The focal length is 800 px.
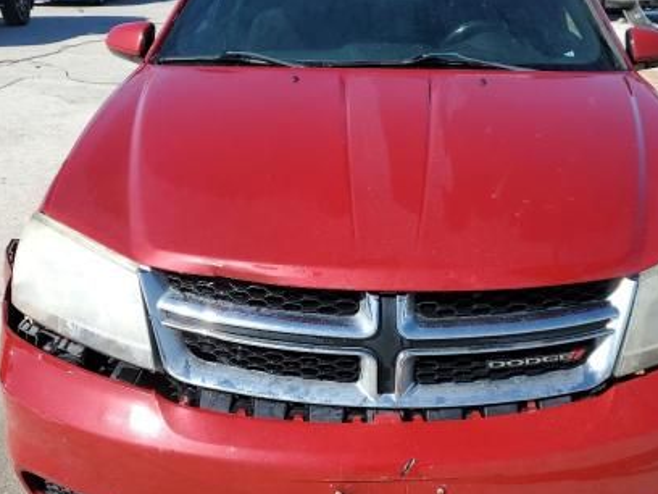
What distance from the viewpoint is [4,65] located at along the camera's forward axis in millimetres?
10042

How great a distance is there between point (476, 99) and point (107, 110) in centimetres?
109

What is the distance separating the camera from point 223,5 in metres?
3.04

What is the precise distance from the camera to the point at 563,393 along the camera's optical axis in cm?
164

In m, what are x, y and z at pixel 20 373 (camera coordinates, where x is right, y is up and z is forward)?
(-0.67, -0.28, 1.82)

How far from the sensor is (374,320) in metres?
1.62

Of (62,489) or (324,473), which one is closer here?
(324,473)

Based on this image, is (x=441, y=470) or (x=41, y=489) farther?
(x=41, y=489)

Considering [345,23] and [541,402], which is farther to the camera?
[345,23]

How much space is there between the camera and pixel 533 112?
2.22 meters

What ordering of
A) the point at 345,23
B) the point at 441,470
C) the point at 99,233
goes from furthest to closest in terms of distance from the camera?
the point at 345,23
the point at 99,233
the point at 441,470

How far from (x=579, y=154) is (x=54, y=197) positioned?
1.31 meters

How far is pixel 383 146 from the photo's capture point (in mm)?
2003

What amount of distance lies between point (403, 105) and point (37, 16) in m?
15.7

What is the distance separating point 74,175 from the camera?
2.09 m

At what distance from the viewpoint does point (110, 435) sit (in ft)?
5.48

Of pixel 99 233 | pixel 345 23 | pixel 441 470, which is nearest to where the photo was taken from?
pixel 441 470

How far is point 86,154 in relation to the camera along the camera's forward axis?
2.17 metres

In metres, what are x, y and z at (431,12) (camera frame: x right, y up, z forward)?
(0.38, 0.87, 2.94)

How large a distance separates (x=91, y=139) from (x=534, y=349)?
1.33 metres

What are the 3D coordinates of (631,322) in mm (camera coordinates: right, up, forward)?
(636, -158, 1661)

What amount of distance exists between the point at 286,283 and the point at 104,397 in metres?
0.45

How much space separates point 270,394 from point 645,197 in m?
0.98
